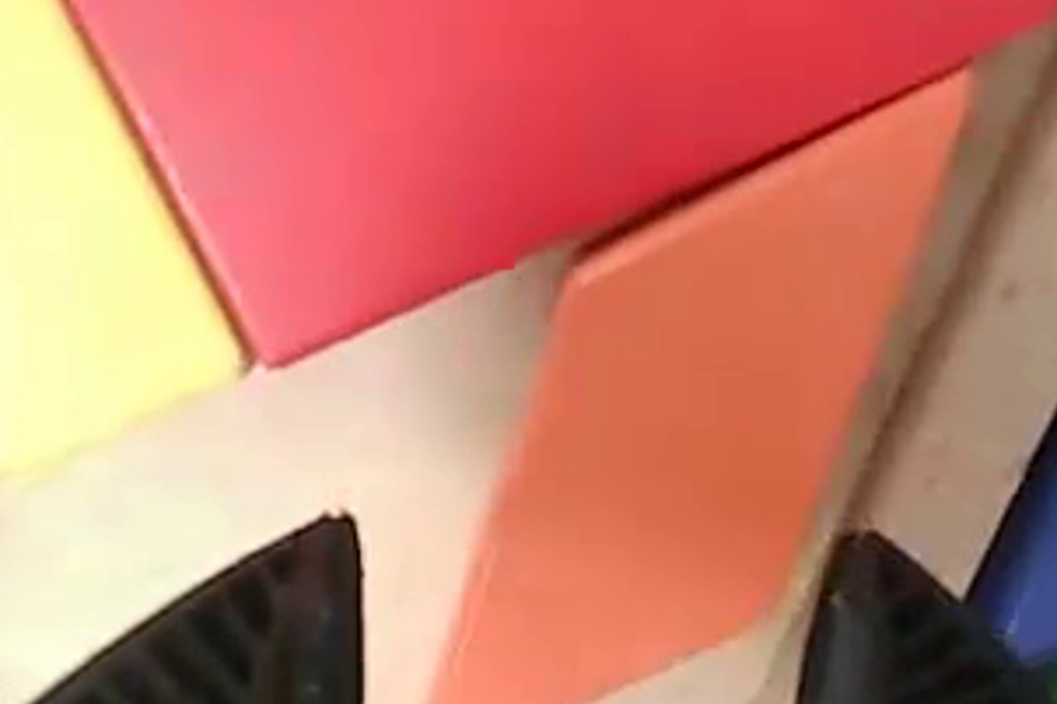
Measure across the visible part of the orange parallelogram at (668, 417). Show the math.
True span ≈ 2.5 cm
Opposite edges: (541, 368), (829, 480)
Span in pixels = sqrt((829 - 541)^2 + (480 - 368)^2) = 309 px
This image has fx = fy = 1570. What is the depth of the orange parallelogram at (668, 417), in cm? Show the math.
Distance = focal length * true span / span in pixels = 1570 * 2.5 / 309 = 12.7 cm
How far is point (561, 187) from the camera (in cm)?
12.3
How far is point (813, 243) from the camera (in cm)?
12.3
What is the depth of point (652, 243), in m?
0.123
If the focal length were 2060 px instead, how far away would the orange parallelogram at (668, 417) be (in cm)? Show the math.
Distance = focal length * true span / span in pixels = 2060 * 2.5 / 309 = 16.7 cm
